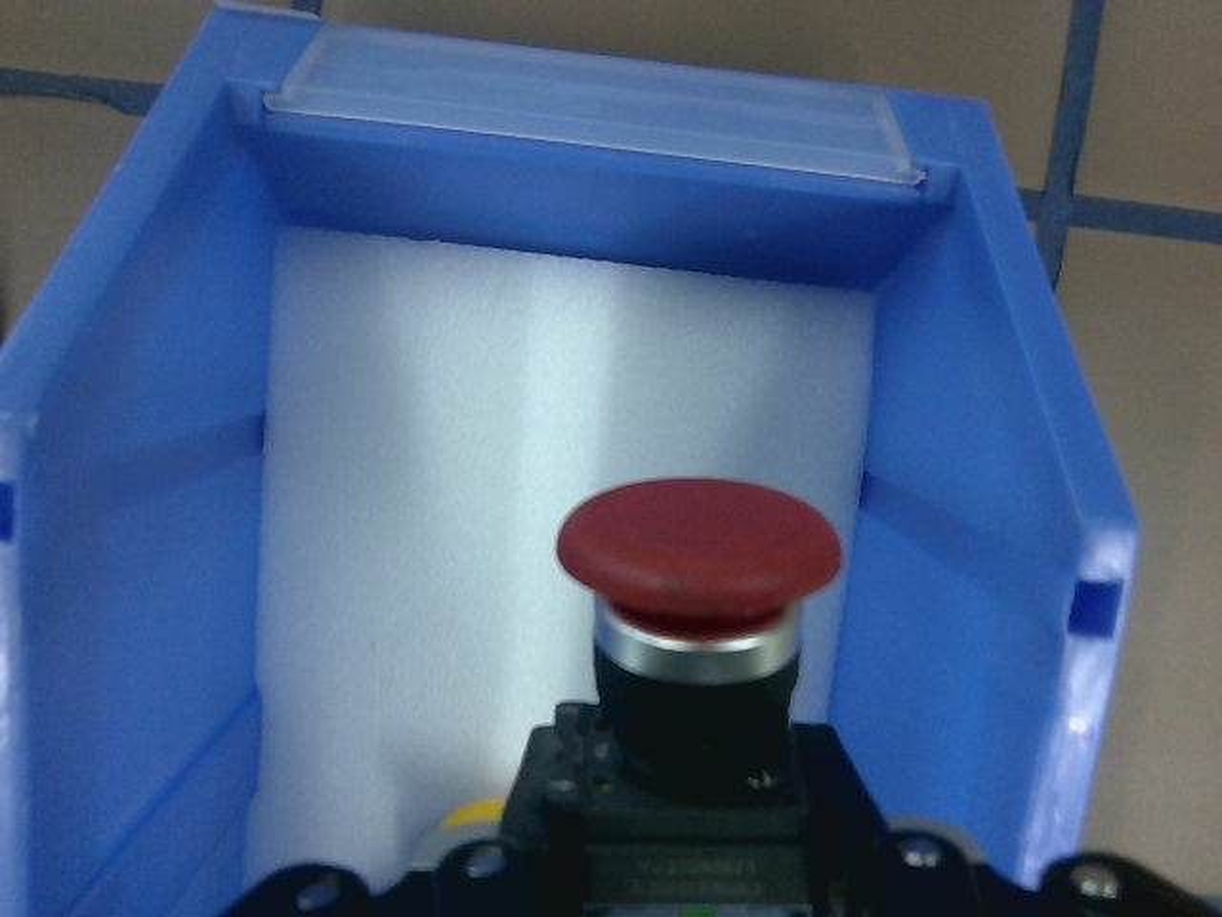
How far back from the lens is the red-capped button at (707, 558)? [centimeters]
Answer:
Roughly 12.8 centimeters.
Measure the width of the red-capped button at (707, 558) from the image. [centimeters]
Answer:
It's about 4.3 centimeters across.
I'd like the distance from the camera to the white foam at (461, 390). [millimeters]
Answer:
That's 256 millimeters.
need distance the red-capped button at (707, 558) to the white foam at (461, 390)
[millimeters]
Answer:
Approximately 144 millimeters.
